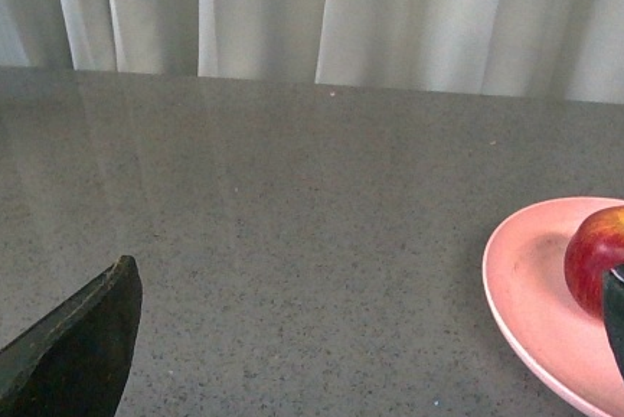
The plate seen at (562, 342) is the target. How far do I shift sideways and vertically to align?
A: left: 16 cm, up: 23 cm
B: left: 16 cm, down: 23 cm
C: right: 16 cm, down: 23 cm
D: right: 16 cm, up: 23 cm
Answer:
C
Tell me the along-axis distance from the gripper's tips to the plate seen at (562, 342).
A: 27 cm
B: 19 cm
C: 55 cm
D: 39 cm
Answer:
B
